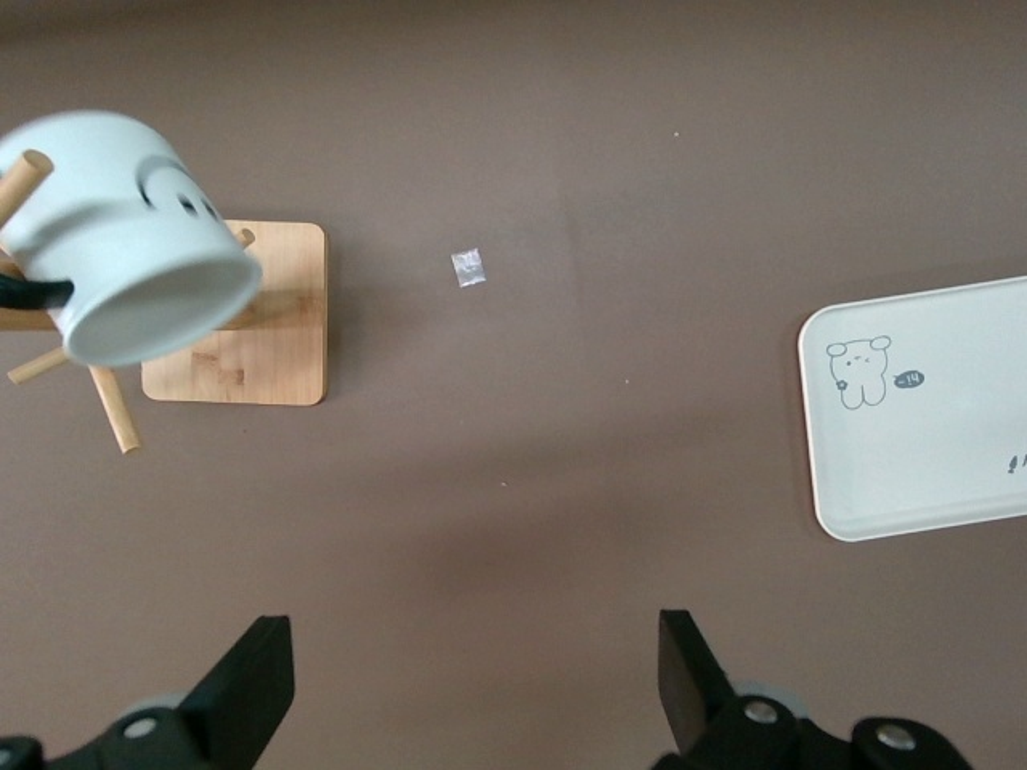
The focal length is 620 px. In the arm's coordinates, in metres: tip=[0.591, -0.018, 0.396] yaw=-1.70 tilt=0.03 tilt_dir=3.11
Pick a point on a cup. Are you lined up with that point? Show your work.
Cup: pixel (122, 225)
Where the gripper would land: (506, 410)
Gap right in the picture ≈ -0.156 m
Gap up in the picture ≈ 0.125 m
Picture right, in the arm's axes = (cos(yaw), sin(yaw)) = (cos(-1.70), sin(-1.70)) = (-0.129, -0.992)
Picture up, in the arm's axes = (-sin(yaw), cos(yaw)) = (0.992, -0.129)
Move = gap right · picture right + gap up · picture up = -0.156 · (-0.129, -0.992) + 0.125 · (0.992, -0.129) = (0.144, 0.139) m
Target = tip + move = (0.591, -0.018) + (0.144, 0.139) = (0.735, 0.121) m
Distance to move = √(0.144² + 0.139²) = 0.200 m
Lined up (within 0.02 m)? 0.200 ≥ 0.02, so no
